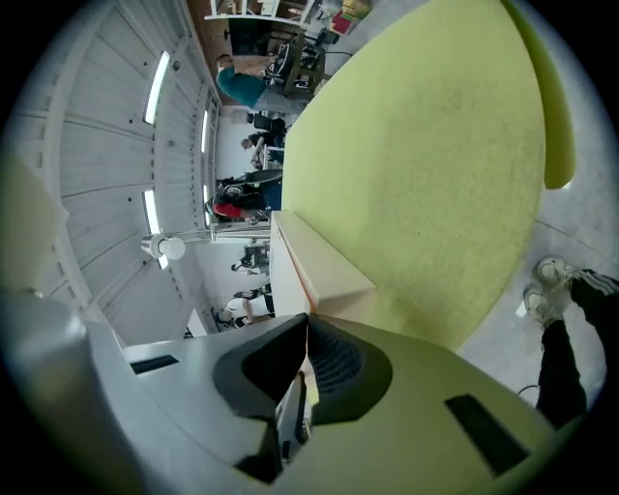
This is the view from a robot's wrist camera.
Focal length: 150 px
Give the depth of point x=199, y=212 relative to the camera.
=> Around 388.6 centimetres
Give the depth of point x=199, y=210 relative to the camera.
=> Around 386.8 centimetres
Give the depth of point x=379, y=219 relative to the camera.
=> Around 12.6 centimetres
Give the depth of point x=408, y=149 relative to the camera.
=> Around 8.8 centimetres
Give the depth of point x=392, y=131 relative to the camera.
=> Around 9.8 centimetres
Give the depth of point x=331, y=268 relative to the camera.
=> Around 14.9 centimetres
